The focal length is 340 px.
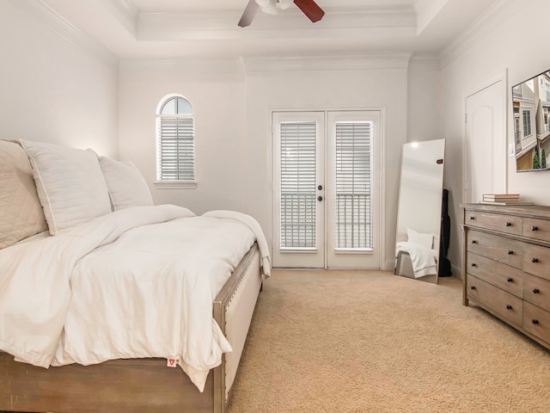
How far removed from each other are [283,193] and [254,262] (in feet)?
6.15

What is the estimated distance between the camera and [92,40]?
12.0 ft

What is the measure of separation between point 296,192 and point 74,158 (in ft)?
8.51

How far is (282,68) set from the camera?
4.15 metres

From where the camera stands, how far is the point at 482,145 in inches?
130

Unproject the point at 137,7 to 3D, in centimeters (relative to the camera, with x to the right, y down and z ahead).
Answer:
(-147, -212, 358)

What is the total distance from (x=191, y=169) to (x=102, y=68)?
1.53 metres

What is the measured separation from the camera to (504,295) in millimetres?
2336

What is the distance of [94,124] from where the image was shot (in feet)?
12.4

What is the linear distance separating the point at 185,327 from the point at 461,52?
13.2 ft

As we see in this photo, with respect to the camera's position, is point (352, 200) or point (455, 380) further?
point (352, 200)

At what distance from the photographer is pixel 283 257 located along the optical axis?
424 cm

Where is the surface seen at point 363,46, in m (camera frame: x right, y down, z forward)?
(1.03, -1.85, 3.90)

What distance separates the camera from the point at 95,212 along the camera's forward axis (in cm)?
214

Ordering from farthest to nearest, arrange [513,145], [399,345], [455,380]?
[513,145]
[399,345]
[455,380]

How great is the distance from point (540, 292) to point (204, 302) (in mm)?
2004

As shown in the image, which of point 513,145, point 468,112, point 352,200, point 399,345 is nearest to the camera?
point 399,345

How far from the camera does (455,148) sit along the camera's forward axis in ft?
12.7

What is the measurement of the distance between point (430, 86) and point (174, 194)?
11.6 ft

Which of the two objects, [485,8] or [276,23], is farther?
[276,23]

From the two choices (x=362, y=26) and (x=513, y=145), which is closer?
(x=513, y=145)

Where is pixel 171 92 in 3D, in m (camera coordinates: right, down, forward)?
(-1.33, -1.47, 4.32)

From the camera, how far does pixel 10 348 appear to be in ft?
4.35
